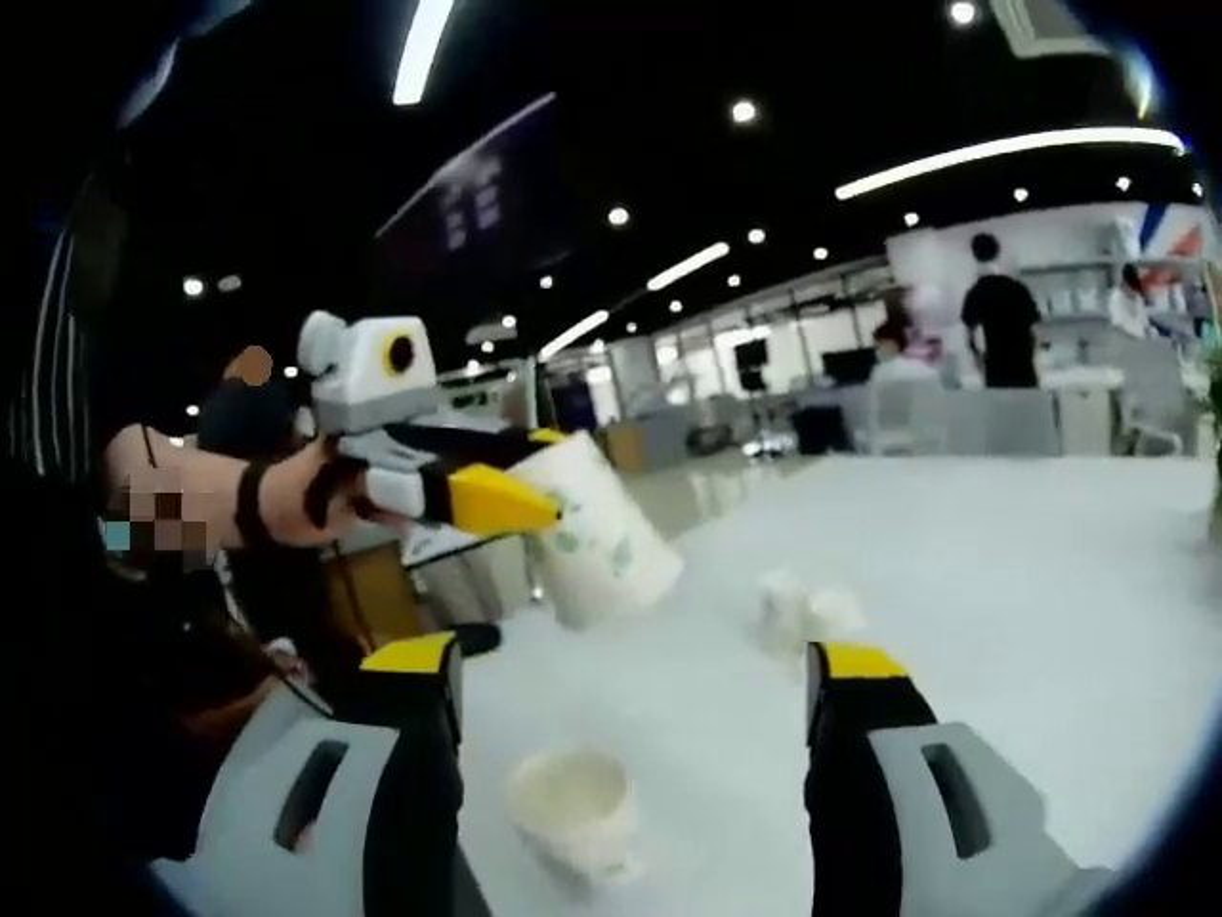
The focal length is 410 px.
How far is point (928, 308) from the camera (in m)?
2.327
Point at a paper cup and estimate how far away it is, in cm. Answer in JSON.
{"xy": [608, 564], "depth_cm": 17.8}
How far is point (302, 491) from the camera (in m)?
0.185
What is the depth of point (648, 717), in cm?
34.7
